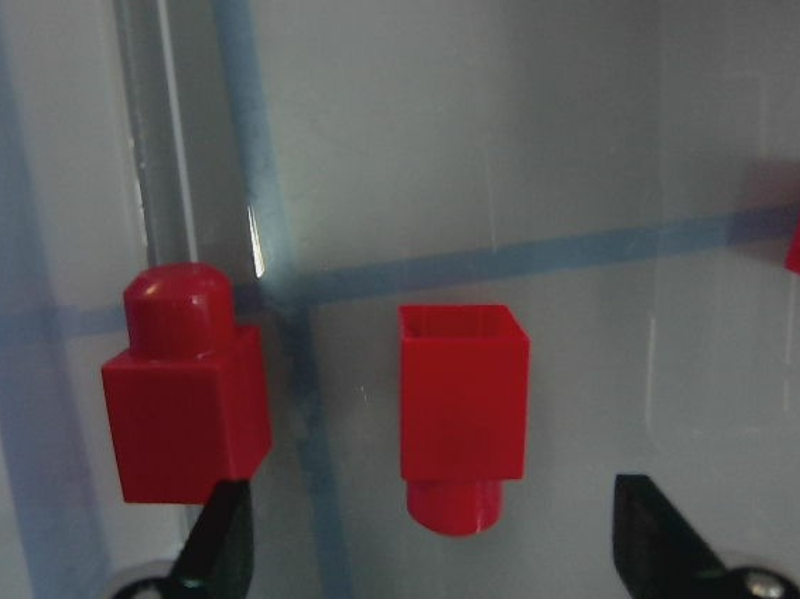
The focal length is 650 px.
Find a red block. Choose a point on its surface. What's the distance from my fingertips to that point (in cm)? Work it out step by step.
Where the fingertips would meet: pixel (429, 496), depth ≈ 16.0 cm
Red block: pixel (184, 393), depth ≈ 15.9 cm
Ahead = object depth - fingertip depth = 15.9 - 16.0 = -0.1 cm
Right of the fingertips ≈ -6.0 cm
Down from the fingertips ≈ -2.6 cm
Distance = √(ahead² + right² + down²) = √((-0.1)² + (-6.0)² + (-2.6)²) = 6.5 cm
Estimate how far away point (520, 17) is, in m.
0.178
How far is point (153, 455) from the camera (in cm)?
16.3
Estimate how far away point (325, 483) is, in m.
0.205
